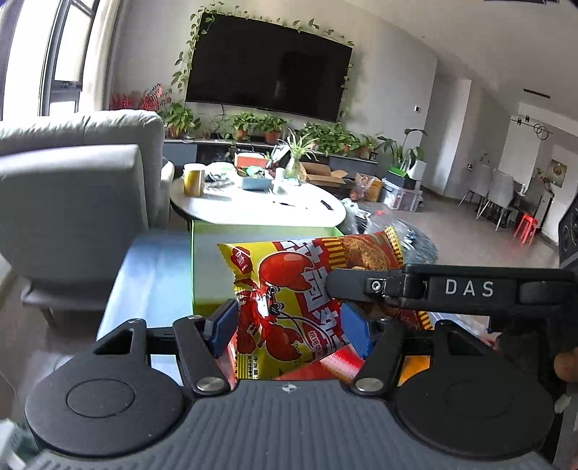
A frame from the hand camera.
Prompt: Which has the lower depth value, point (63,195) or the round white table at (253,205)?
Response: Point (63,195)

Prompt: How far back from the lens is the yellow-and-red crayfish-print snack packet at (289,307)?
Response: 15 cm

Prompt: Q: distance between the gold canister at (194,178) and the round white table at (253,205)?
Response: 25 cm

Prompt: how much further back is point (333,122) compared to point (112,64)
Response: 118 cm

Prompt: Would the gold canister at (194,178) be more than 67 cm from the camera in this shot?
Response: Yes

Prompt: Along the viewing direction, how far away is point (444,236)?
Response: 252 cm

Prompt: How far do you reckon point (351,127) is from the yellow-and-red crayfish-print snack packet at (289,307)?
Response: 308 cm

